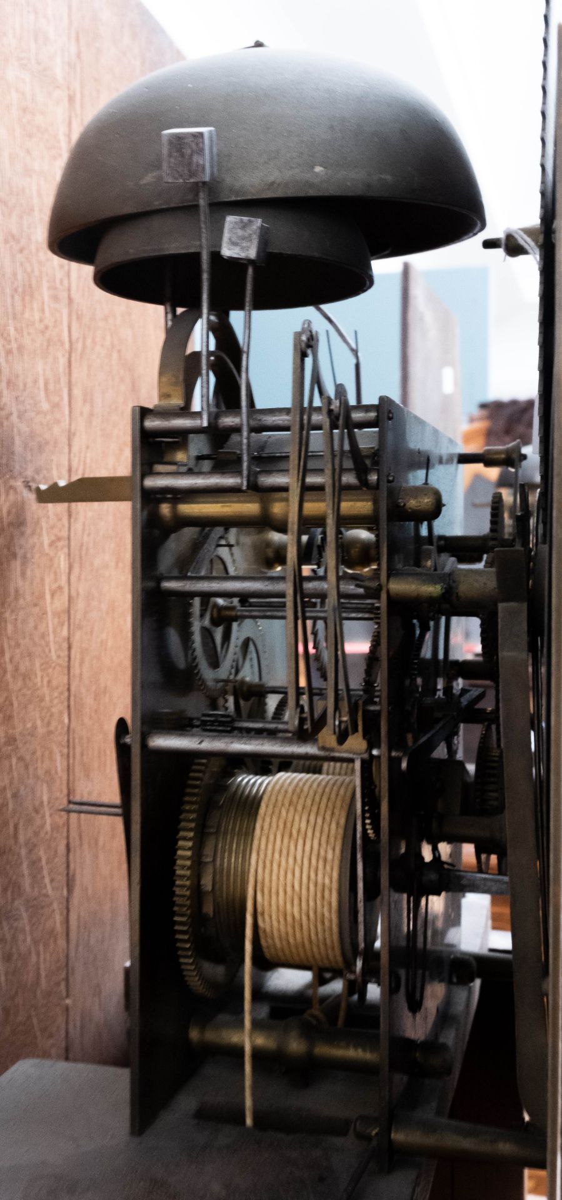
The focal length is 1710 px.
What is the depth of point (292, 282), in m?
0.50
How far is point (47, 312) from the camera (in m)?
0.56
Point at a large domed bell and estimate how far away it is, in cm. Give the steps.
Position in the image: (269, 169)
Edge pixels: (57, 198), (467, 162)
Apparent size = √((467 - 57)² + (198 - 162)²) = 412 px
Physical size ≈ 10.4 cm
Distance = focal length × physical size / apparent size = 1710 × 10.4 / 412 = 43.2 cm
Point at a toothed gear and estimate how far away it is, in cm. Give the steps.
Position in the image: (189, 881)
Edge pixels: (196, 759), (196, 994)
Apparent size = 994 - 759 = 235 px
Physical size ≈ 6.3 cm
Distance = focal length × physical size / apparent size = 1710 × 6.3 / 235 = 45.8 cm
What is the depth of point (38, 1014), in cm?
56.1
